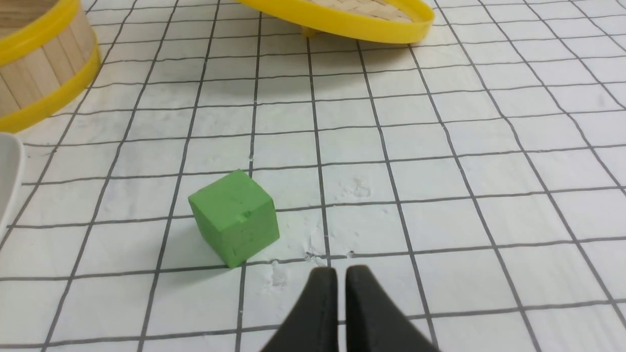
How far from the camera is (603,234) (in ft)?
0.881

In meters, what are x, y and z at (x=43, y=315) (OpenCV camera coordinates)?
(-0.142, 0.074, 0.246)

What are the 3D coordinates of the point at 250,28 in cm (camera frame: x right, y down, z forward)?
(-6.4, -15.2, 48.0)

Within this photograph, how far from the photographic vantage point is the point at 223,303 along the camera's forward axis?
9.68 inches

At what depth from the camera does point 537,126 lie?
1.129ft

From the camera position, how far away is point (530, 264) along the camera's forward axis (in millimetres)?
255

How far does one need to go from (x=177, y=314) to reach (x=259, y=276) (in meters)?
0.047

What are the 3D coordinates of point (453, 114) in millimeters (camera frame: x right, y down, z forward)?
(110, -48, 360)

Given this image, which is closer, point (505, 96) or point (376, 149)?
point (376, 149)

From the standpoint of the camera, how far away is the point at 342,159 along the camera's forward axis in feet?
1.066

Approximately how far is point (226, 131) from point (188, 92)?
6.9 cm

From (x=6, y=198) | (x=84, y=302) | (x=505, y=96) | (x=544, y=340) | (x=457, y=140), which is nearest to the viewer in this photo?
(x=544, y=340)

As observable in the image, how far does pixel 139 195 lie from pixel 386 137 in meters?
0.178

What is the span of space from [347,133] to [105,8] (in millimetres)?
357

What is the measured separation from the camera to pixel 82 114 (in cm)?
38.1

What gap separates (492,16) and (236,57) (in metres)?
0.268

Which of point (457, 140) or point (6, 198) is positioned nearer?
point (6, 198)

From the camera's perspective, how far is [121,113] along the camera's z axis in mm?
378

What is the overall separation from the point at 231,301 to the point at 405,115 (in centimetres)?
19.9

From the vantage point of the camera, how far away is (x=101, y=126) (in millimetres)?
367

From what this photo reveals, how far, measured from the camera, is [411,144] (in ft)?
1.096

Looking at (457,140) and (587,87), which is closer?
(457,140)

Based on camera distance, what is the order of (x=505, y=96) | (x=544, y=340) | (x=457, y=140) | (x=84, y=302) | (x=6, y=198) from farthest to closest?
(x=505, y=96) → (x=457, y=140) → (x=6, y=198) → (x=84, y=302) → (x=544, y=340)
